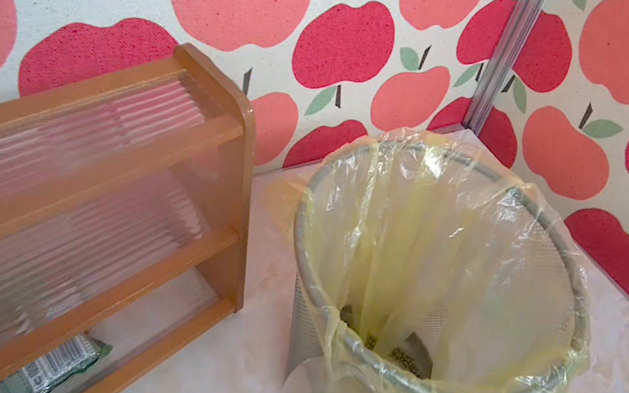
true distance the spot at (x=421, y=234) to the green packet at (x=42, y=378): 40 cm
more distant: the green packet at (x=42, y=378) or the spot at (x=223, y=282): the spot at (x=223, y=282)
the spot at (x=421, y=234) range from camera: 43 cm
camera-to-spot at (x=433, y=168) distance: 40 cm
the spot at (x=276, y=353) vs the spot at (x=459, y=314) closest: the spot at (x=459, y=314)
